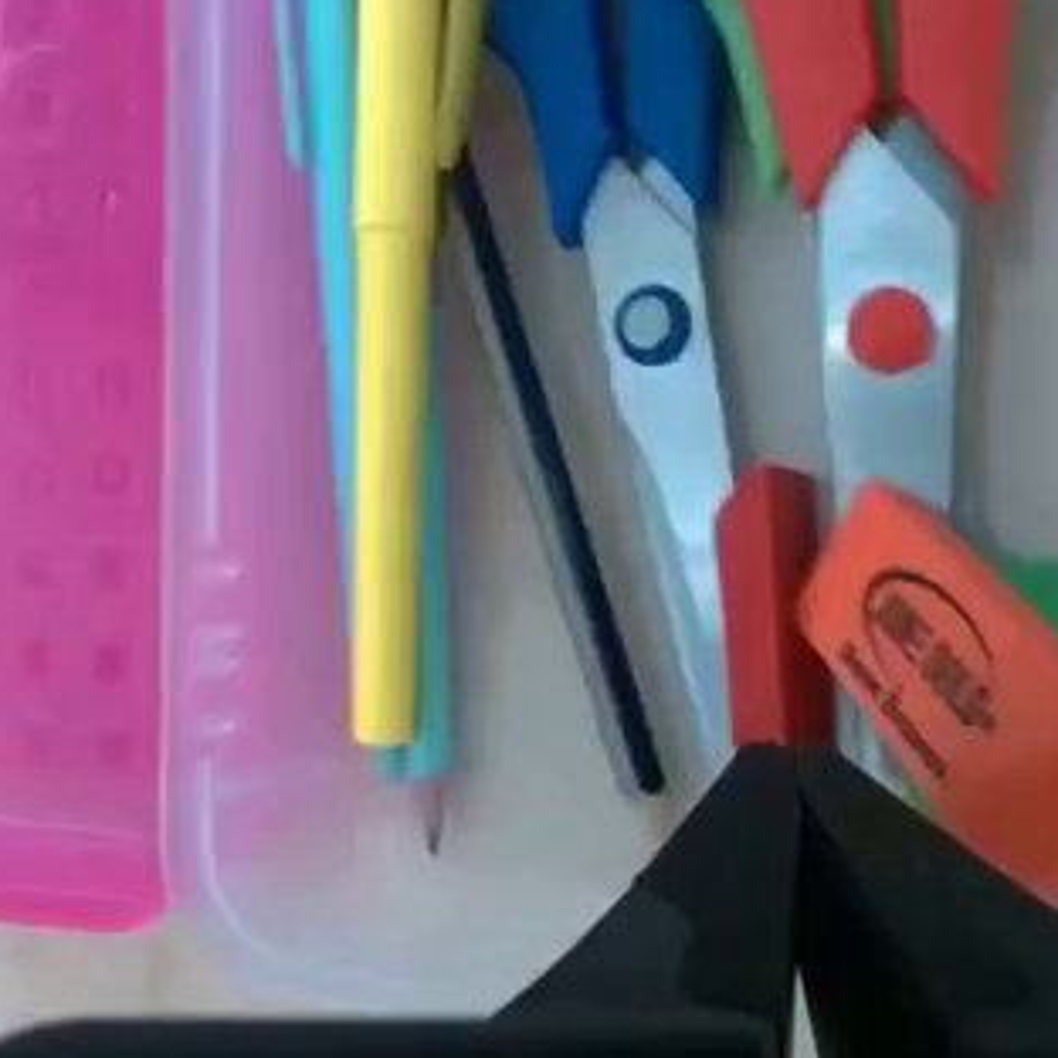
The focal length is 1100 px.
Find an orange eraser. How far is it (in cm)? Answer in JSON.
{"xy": [988, 686], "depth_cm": 11.1}
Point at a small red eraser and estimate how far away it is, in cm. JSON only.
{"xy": [768, 605], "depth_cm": 13.0}
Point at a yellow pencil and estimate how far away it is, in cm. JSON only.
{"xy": [391, 327], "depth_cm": 15.5}
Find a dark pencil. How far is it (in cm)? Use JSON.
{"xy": [557, 496], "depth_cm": 15.5}
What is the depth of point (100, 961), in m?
0.205
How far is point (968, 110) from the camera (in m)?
0.122
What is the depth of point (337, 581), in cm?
16.5
